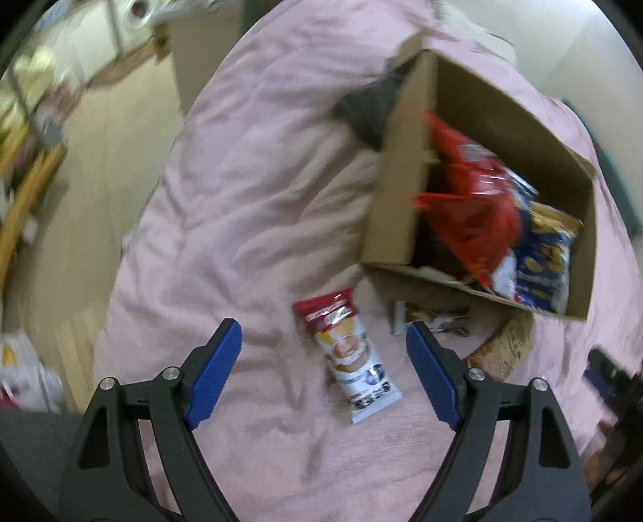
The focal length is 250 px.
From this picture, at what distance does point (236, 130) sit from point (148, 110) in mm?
1161

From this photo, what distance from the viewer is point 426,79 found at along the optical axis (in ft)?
0.442

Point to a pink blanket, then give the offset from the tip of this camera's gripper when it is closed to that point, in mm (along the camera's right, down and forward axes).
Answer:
(249, 200), offset (-63, -85, 75)

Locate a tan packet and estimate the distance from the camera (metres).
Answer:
(502, 349), 0.195 metres

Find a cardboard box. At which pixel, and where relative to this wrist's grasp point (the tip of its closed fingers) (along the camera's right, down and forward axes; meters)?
[406,188], offset (0.052, -0.078, 0.014)

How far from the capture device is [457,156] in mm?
114

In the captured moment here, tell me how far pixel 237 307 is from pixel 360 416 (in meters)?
0.121

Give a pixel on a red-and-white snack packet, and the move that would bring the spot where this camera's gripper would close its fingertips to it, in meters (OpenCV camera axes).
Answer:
(350,353), offset (0.018, 0.029, 0.026)

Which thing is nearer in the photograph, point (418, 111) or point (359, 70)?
point (418, 111)

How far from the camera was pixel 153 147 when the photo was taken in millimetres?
771

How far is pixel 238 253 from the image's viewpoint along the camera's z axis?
0.181 metres

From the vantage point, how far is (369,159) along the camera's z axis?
0.251 metres

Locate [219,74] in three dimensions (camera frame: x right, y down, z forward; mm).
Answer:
(-123, -218, 216)

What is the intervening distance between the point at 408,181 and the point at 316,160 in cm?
12.1

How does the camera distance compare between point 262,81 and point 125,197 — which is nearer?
point 262,81

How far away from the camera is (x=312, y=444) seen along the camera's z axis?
14.3 centimetres

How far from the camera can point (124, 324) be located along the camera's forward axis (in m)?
0.131

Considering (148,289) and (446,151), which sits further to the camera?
(148,289)

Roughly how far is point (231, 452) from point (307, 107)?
350 mm

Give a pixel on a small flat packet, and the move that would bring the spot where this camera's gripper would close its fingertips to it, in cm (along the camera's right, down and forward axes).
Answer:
(434, 317), offset (9.7, 1.7, 6.5)

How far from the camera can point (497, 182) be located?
0.107 meters

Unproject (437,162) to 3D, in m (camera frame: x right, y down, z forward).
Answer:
(0.065, -0.054, 0.122)
